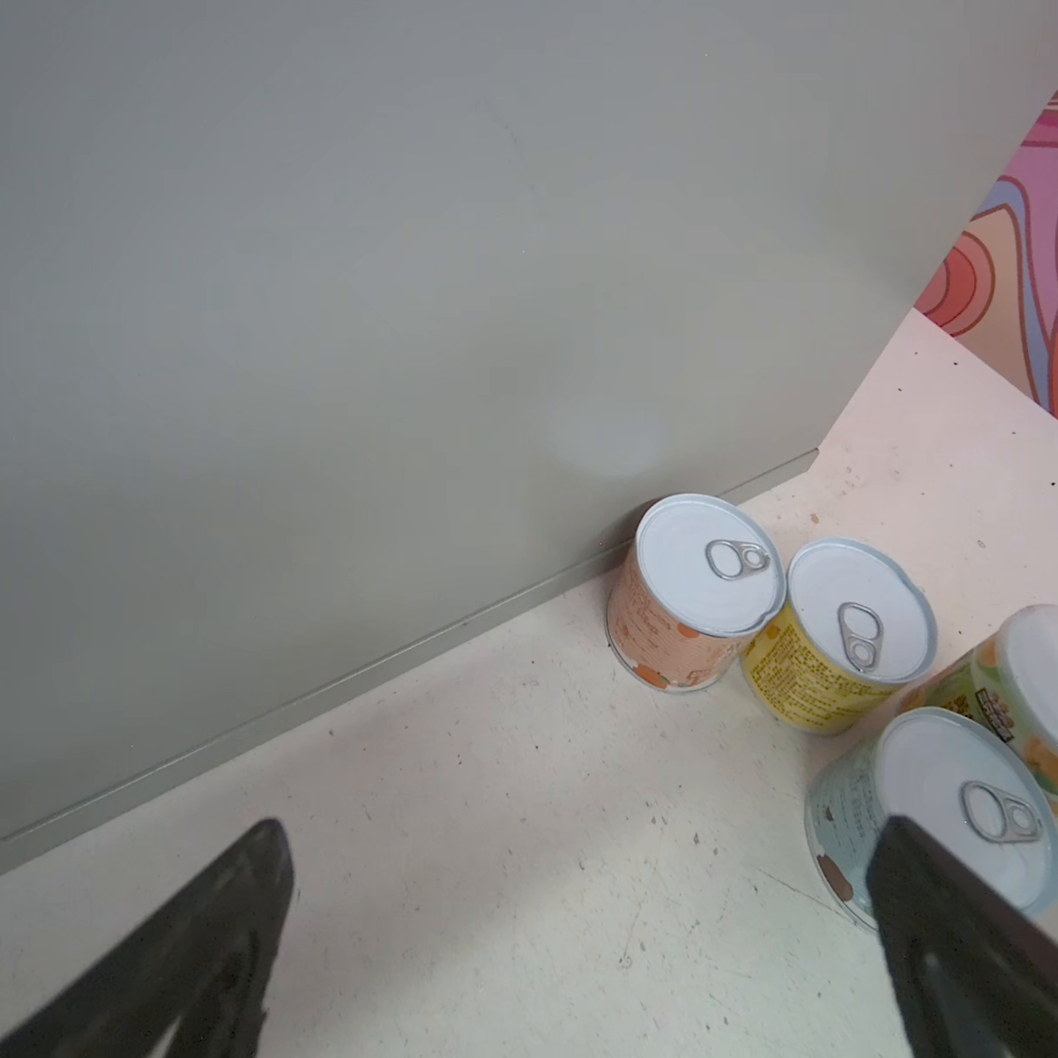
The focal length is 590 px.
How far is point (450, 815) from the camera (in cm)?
25.3
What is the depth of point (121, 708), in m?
0.191
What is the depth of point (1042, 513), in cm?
45.2
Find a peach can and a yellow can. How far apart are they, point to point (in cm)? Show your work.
Peach can: at (700, 589), depth ≈ 27.3 cm
Yellow can: at (847, 644), depth ≈ 27.2 cm
Difference in the image plane ≈ 7.1 cm
Depth difference = 27.3 - 27.2 = 0.1 cm
Distance = sqrt(difference in the image plane^2 + depth difference^2) = sqrt(7.1^2 + 0.1^2) = 7.1 cm
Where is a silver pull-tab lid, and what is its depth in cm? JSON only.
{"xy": [1017, 821], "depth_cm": 23.8}
